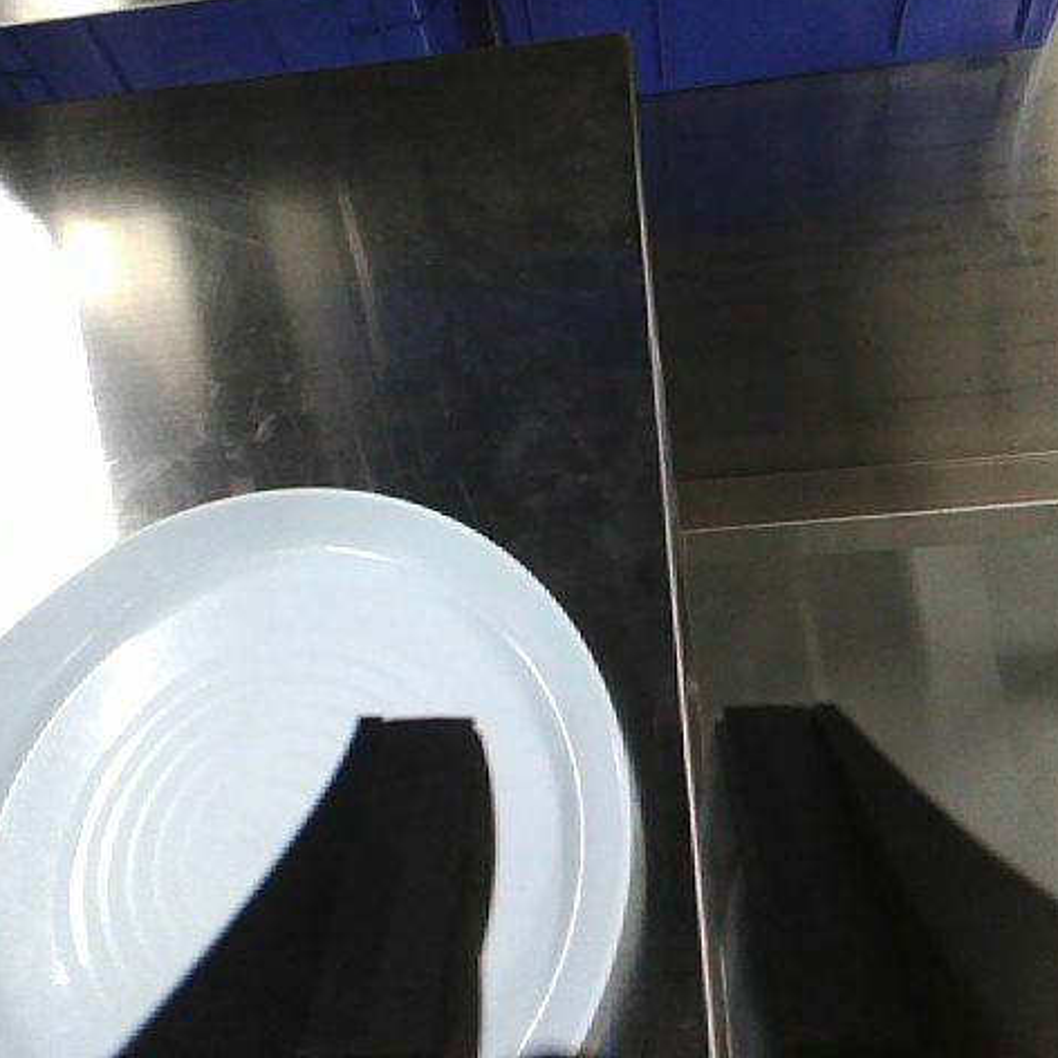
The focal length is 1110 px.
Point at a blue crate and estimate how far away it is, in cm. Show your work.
Pixel: (700, 32)
Endpoints: (503, 36), (1043, 36)
Size in the image = 1043 - 503 = 540 px
Actual size ≈ 46.0 cm
Depth = focal length * actual size / size in the image = 1110 * 46.0 / 540 = 94.6 cm
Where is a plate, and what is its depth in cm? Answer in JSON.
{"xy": [122, 767], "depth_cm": 30.2}
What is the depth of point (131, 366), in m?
0.375
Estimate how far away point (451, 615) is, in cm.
30.9
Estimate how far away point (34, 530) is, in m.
0.347
